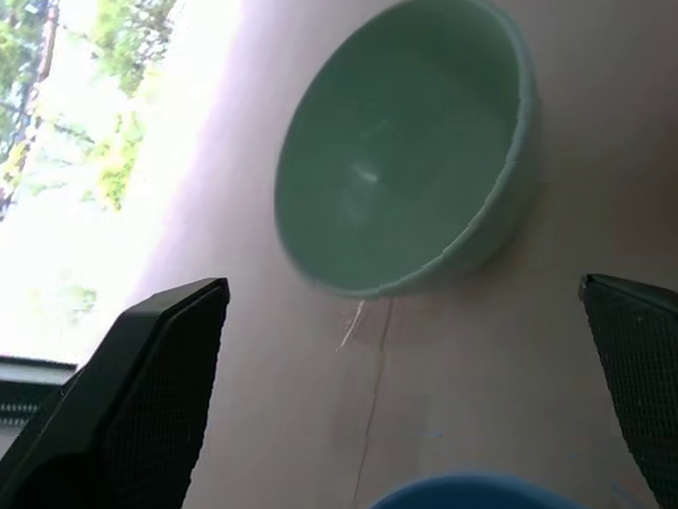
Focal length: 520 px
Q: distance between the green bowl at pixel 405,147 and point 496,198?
99 mm

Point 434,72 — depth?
232 mm

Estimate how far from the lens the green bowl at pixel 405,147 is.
258 mm

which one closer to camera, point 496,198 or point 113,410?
Point 113,410

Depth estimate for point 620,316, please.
87 mm

